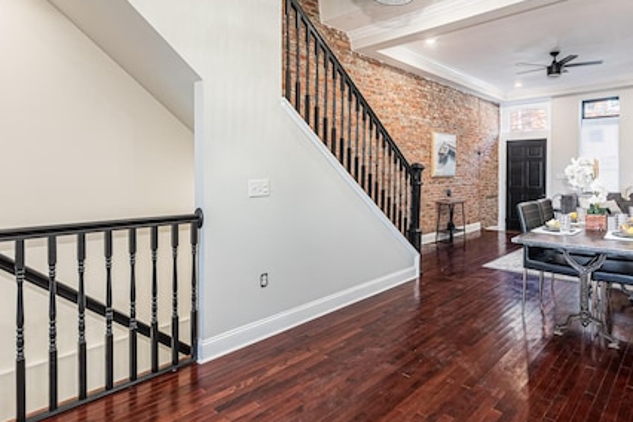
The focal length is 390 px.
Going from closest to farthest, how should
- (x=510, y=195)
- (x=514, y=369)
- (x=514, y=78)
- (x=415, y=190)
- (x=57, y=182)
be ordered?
(x=514, y=369), (x=57, y=182), (x=415, y=190), (x=514, y=78), (x=510, y=195)

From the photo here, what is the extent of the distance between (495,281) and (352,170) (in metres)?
2.20

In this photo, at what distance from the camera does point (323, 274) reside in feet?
12.4

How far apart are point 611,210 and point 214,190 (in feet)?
11.8

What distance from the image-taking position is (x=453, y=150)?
749 centimetres

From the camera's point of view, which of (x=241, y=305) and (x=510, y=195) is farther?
(x=510, y=195)

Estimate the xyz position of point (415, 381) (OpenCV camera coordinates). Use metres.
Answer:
(0.66, 1.09, 2.54)

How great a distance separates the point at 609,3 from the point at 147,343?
6346 millimetres

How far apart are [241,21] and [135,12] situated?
72 cm

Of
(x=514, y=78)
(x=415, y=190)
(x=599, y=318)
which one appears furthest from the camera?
(x=514, y=78)

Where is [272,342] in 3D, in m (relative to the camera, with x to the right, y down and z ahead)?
(-0.31, 1.02, 3.26)

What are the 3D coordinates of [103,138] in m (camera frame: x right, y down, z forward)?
(-1.96, -0.70, 4.02)

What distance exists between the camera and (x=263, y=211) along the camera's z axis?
3263 millimetres

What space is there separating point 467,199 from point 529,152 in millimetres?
2147

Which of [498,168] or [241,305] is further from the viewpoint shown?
[498,168]

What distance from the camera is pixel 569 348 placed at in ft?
9.13

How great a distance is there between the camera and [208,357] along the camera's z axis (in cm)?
303

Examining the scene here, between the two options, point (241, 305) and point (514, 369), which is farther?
point (241, 305)

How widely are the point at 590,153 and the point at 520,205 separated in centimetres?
577

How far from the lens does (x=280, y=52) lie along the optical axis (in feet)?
10.7

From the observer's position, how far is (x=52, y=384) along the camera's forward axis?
2523mm

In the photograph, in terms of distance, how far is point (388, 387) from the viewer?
2508 mm

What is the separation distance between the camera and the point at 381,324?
3.47 metres
